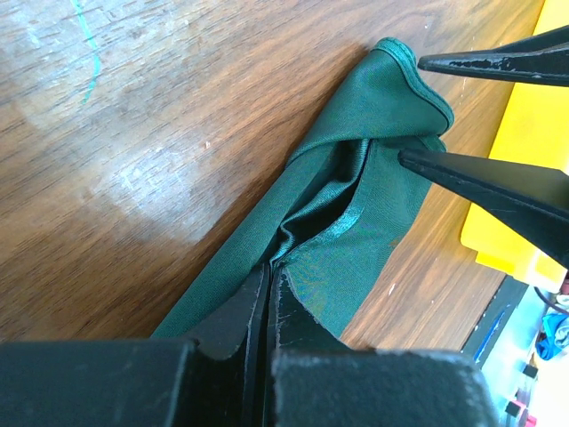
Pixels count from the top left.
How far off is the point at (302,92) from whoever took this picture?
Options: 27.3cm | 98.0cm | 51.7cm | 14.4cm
14.4cm
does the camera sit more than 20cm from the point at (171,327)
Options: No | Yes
No
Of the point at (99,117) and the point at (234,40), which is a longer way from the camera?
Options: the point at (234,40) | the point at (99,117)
the point at (234,40)
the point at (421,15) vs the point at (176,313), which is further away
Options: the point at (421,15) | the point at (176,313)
the point at (421,15)
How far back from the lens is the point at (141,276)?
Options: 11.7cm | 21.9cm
11.7cm
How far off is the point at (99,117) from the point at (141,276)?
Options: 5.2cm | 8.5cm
5.2cm
